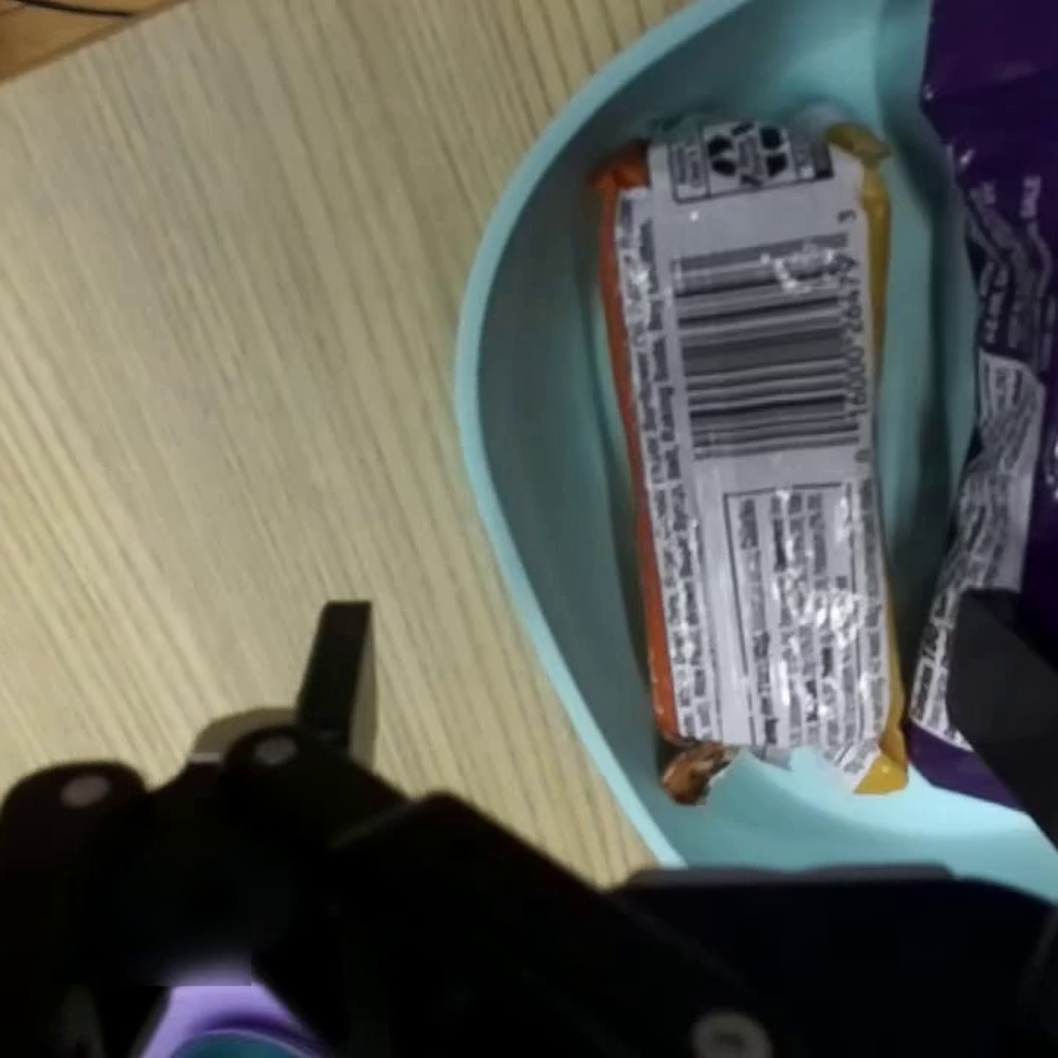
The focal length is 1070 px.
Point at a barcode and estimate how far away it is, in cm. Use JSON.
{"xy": [756, 296], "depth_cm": 15.8}
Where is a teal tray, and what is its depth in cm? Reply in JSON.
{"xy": [750, 56], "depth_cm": 16.5}
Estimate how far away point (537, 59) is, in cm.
18.0
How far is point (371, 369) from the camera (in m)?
0.209
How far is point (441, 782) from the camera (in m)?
0.246
